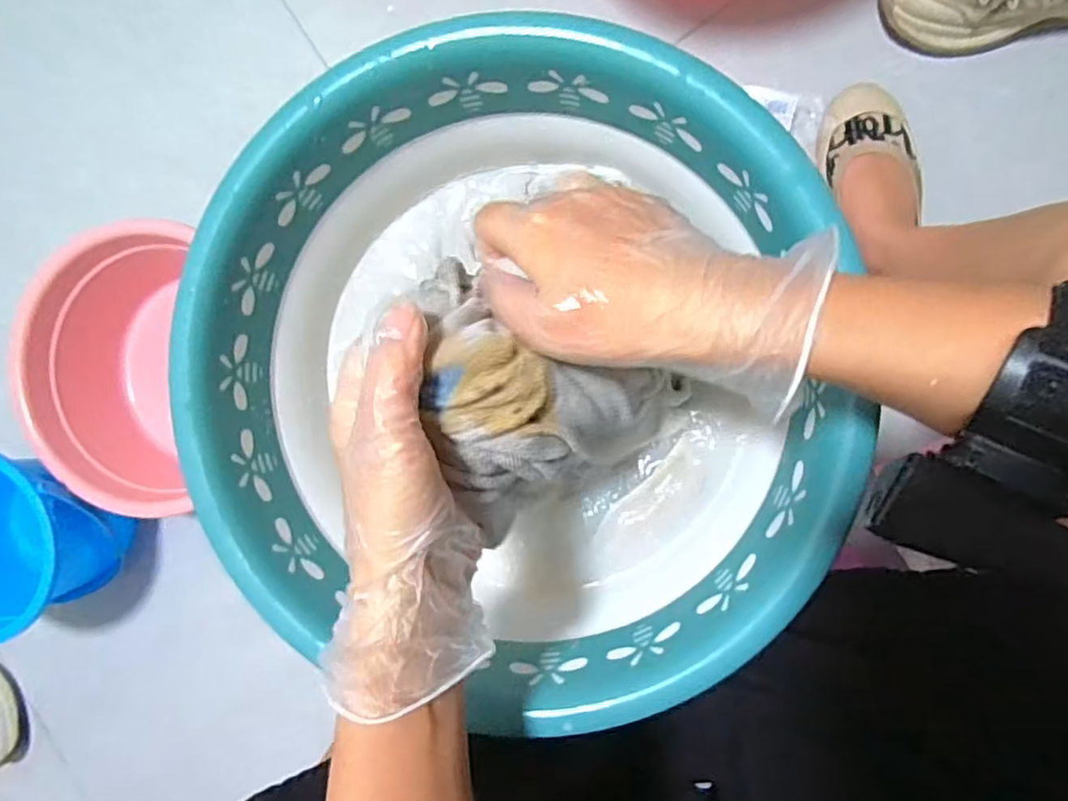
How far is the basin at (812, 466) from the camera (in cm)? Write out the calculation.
Edge pixels: (521, 13), (521, 736)
True span ~ 43.7 cm
Apparent span = 736 - 13 = 723 px
Focal length ~ 630 px
Distance from the camera = focal length * true span / apparent span = 630 * 43.7 / 723 = 38.1 cm
